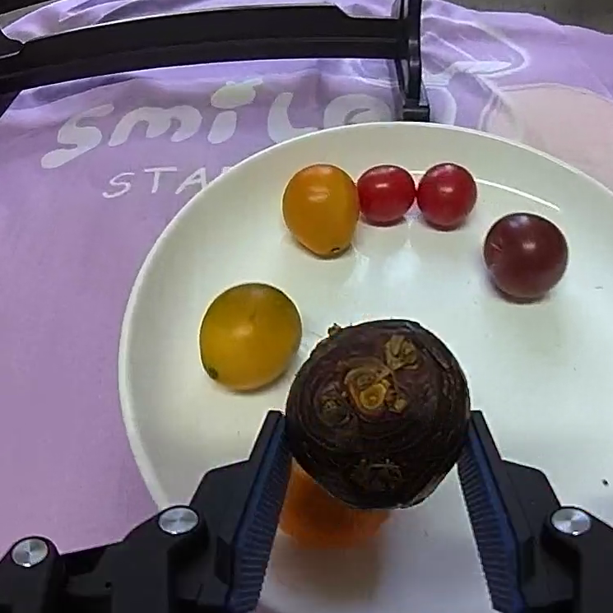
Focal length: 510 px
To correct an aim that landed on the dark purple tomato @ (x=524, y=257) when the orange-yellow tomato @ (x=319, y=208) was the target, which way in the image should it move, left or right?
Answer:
left
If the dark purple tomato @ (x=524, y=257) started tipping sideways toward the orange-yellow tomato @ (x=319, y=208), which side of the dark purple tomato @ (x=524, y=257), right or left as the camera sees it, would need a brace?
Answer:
left
